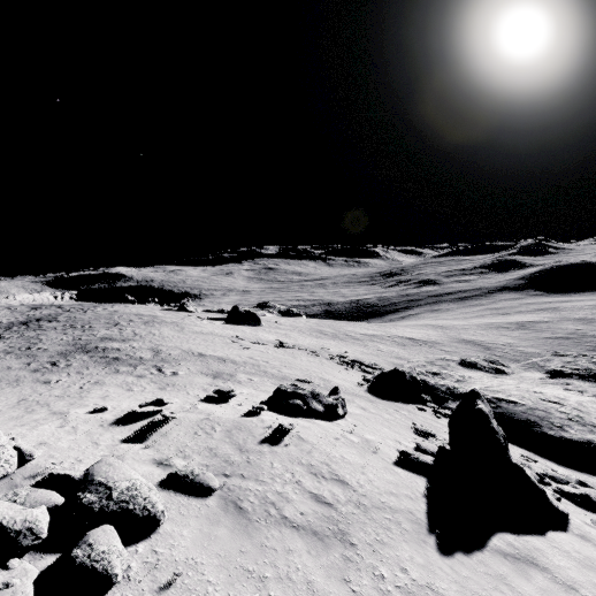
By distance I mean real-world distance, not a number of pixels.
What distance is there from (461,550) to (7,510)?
27.5ft

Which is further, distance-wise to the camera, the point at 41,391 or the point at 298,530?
the point at 41,391

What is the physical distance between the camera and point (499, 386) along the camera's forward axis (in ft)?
94.6

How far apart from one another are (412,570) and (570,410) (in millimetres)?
21489

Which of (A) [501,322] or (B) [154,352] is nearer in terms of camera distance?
(B) [154,352]

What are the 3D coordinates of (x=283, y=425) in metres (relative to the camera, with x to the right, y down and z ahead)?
(-0.41, 3.86, 11.57)

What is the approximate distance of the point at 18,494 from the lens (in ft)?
21.7

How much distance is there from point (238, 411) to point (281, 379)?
31.4ft

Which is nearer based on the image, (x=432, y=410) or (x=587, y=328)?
(x=432, y=410)

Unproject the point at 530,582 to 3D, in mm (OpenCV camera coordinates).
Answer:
(4603, 5581, 7501)

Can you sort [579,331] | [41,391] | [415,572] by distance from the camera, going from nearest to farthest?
1. [415,572]
2. [41,391]
3. [579,331]

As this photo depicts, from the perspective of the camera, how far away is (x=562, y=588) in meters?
7.50

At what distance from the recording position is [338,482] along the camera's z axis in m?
9.63

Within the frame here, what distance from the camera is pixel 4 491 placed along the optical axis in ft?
23.8

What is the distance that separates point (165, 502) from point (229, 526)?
1.41 metres

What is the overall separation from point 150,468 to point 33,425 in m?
4.73

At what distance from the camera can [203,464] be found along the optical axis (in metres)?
9.65

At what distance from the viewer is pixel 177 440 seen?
10.8 m

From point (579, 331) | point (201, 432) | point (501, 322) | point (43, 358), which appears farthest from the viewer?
point (501, 322)

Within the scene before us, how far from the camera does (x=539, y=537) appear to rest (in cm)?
933

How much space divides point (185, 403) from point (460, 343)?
1971 inches

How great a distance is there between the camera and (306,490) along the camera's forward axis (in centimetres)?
899

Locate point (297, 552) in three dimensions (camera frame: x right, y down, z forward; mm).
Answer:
(12, 4609, 7046)
